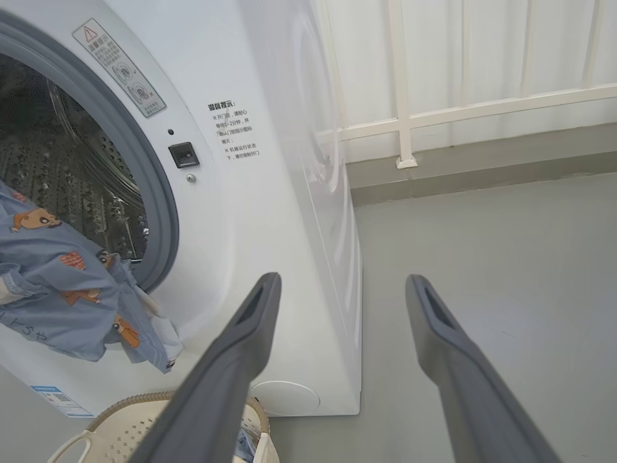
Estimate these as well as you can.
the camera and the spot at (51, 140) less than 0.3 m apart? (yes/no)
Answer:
No
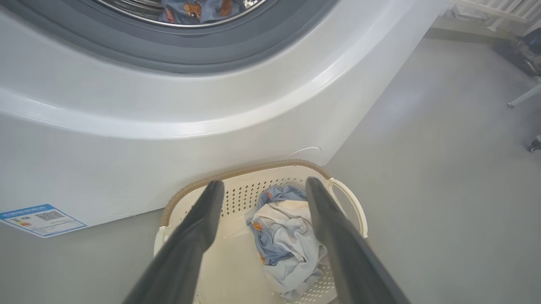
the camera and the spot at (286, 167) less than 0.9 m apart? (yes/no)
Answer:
Yes
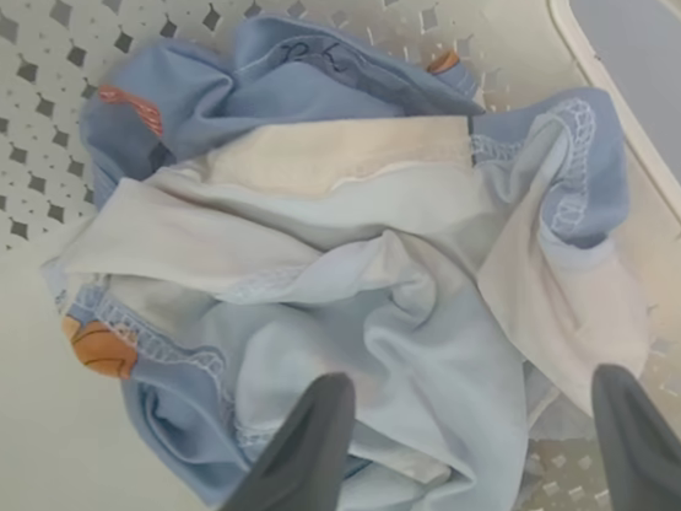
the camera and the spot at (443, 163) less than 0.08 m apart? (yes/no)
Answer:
No
